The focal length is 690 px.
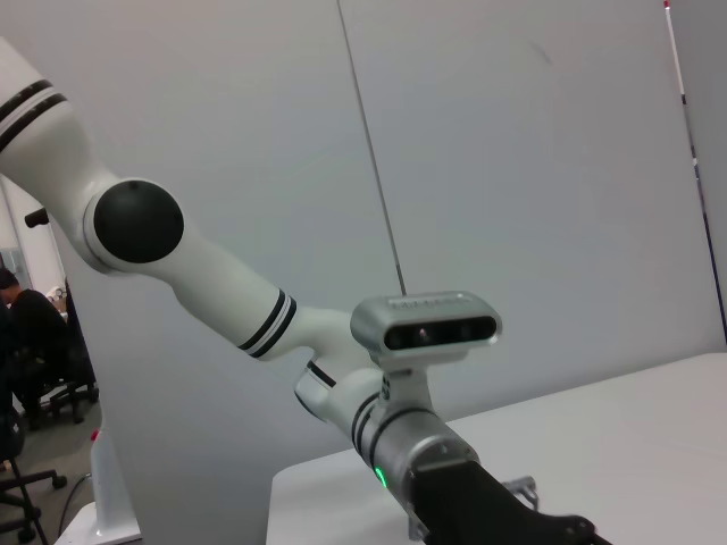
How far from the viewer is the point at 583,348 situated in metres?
0.892

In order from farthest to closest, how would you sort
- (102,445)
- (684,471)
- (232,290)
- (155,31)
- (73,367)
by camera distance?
1. (73,367)
2. (102,445)
3. (155,31)
4. (684,471)
5. (232,290)

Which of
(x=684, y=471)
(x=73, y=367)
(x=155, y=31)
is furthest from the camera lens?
(x=73, y=367)

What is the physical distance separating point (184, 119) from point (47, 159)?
34.3cm

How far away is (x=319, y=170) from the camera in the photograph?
2.702 ft

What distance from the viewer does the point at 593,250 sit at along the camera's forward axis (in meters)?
0.879

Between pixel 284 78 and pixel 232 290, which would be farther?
pixel 284 78

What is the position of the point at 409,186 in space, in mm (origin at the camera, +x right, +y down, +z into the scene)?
(48, -107, 839)

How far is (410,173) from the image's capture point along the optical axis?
0.837m

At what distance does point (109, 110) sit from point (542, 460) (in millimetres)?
611

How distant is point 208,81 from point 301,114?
112mm

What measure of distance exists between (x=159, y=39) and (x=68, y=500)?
2.934 m

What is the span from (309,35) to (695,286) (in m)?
0.583

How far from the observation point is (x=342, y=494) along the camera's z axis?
737mm

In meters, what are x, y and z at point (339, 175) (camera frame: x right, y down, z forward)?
(-0.038, -0.119, 0.827)

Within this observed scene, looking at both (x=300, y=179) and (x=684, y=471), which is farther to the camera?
(x=300, y=179)

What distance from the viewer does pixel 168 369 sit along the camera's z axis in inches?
32.89

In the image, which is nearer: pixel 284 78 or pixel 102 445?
pixel 284 78

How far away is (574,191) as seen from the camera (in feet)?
2.845

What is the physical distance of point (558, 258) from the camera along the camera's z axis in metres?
0.874

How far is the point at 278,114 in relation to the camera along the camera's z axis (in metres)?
0.811

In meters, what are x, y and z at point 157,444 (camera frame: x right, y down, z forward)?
(-0.260, 0.209, 0.846)

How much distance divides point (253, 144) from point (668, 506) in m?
0.569
